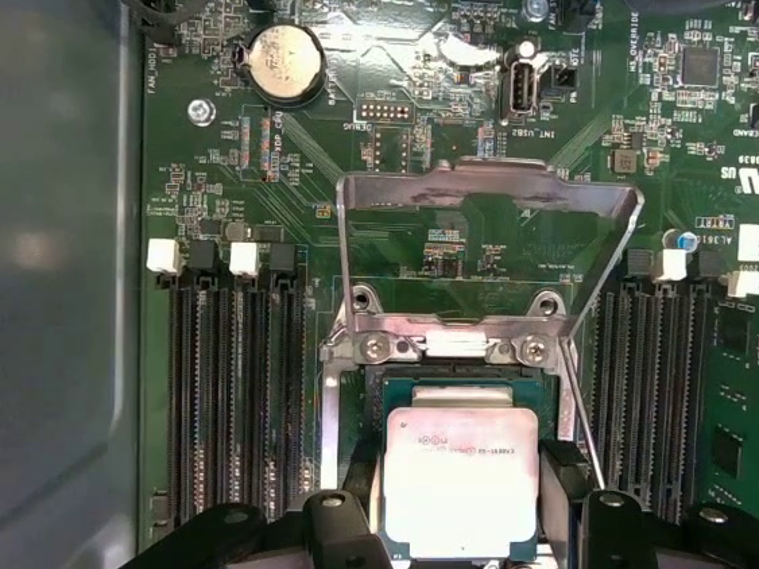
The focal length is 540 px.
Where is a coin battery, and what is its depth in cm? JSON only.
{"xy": [286, 64], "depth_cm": 14.9}
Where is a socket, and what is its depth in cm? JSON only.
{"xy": [432, 371], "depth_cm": 15.6}
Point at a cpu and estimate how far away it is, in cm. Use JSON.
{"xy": [461, 465], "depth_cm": 14.9}
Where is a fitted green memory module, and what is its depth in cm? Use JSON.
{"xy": [740, 397], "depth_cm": 14.7}
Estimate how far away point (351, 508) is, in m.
0.105
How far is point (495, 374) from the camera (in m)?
0.158
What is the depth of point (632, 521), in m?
0.100
